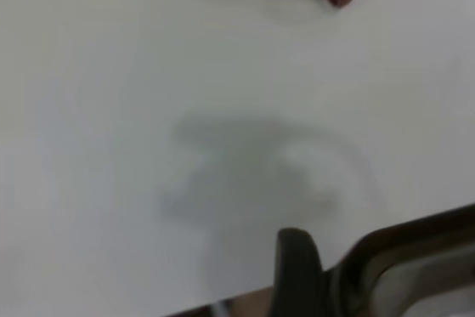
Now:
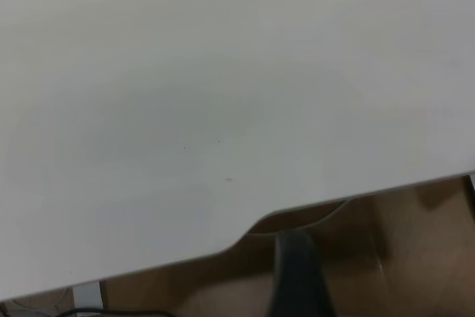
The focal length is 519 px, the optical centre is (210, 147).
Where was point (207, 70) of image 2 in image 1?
[294, 95]
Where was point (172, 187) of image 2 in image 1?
[272, 216]
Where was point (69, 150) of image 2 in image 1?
[174, 190]
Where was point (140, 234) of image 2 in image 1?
[250, 261]
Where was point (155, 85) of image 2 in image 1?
[244, 117]
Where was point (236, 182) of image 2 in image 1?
[333, 207]
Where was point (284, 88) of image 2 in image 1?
[374, 107]
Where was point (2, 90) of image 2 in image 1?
[104, 137]
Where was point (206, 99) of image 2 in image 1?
[296, 126]
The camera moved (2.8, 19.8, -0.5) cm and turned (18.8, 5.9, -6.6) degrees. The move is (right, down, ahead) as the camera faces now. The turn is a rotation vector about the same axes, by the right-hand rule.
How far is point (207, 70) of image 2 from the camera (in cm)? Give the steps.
In image 1: (294, 95)
Lens distortion: small
With the camera's turn undone = (294, 95) rotated by (-18.8, -5.9, 6.6) degrees = (236, 274)
Parallax in y = 274 - 70 = 204 px
Pixels from centre = 274 - 147 = 127 px
Depth = (focal length × move down - pixels from centre × move ahead) / parallax = (519 × 19.8 - 127 × (-0.5)) / 204 = (10276.2 - (-63.5)) / 204 = 10339.7 / 204 = 50.7 cm
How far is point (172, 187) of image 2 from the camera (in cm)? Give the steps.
In image 1: (272, 216)
Lens distortion: small
With the camera's turn undone = (272, 216) rotated by (-18.8, -5.9, 6.6) degrees = (202, 407)
Parallax in y = 407 - 187 = 220 px
Pixels from centre = 407 - 147 = 260 px
Depth = (focal length × move down - pixels from centre × move ahead) / parallax = (519 × 19.8 - 260 × (-0.5)) / 220 = (10276.2 - (-130)) / 220 = 10406.2 / 220 = 47.3 cm
